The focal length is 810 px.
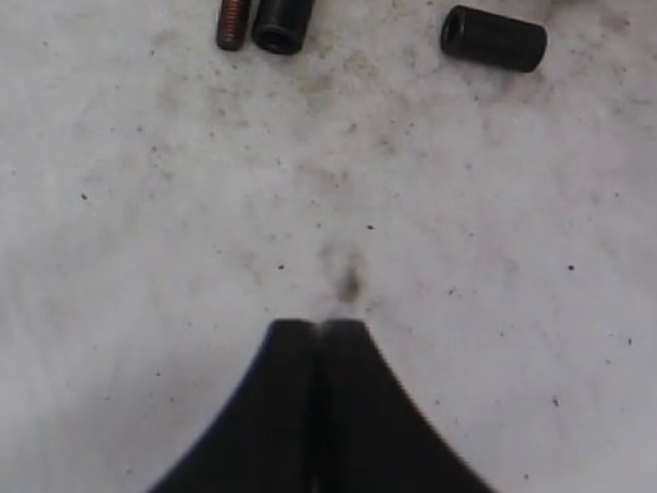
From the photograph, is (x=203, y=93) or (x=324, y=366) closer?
(x=324, y=366)

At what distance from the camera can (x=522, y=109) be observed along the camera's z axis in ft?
0.985

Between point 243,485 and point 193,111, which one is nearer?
point 243,485

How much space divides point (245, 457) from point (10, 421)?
15.8cm

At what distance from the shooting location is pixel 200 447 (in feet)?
0.279

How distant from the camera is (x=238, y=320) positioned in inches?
9.67

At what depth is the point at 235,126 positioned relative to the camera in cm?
25.9

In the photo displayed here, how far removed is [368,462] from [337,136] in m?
0.197

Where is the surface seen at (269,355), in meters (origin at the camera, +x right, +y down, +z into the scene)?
(-0.008, 0.014, 0.106)

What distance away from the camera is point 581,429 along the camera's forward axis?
0.278 metres

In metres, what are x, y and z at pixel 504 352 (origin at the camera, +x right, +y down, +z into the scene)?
(0.057, 0.034, 0.275)

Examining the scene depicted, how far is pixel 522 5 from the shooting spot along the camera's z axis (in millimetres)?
312

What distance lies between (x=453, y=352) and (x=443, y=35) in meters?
0.111

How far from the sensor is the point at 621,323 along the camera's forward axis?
293 millimetres

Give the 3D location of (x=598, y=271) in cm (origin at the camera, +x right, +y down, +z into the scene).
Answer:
(9.5, 0.8, 29.5)

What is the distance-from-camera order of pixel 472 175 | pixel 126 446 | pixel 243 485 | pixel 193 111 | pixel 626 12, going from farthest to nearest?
pixel 626 12, pixel 472 175, pixel 193 111, pixel 126 446, pixel 243 485

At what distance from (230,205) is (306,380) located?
158 millimetres

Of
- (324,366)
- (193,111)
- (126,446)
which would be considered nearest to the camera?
(324,366)

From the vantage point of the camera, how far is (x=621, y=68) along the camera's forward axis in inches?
12.64

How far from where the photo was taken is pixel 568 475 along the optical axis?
0.273 meters

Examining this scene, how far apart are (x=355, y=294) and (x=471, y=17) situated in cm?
10.7

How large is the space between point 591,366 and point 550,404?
0.85 inches

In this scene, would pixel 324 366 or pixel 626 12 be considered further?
pixel 626 12
